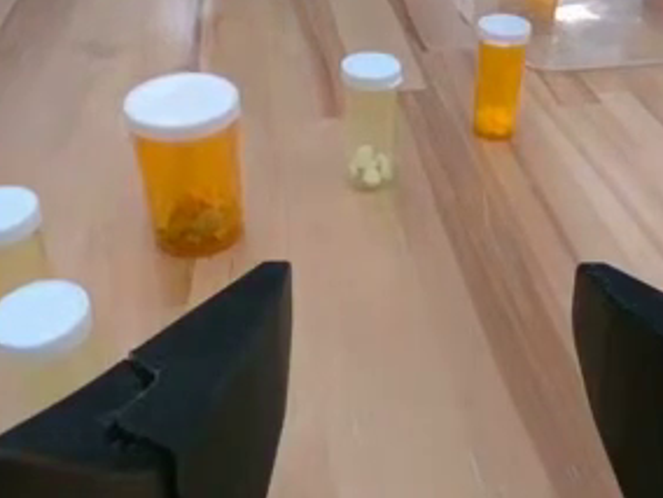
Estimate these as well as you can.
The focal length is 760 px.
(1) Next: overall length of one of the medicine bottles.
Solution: around 78 millimetres
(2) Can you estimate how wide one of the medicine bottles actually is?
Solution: around 40 millimetres
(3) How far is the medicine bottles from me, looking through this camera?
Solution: around 300 millimetres
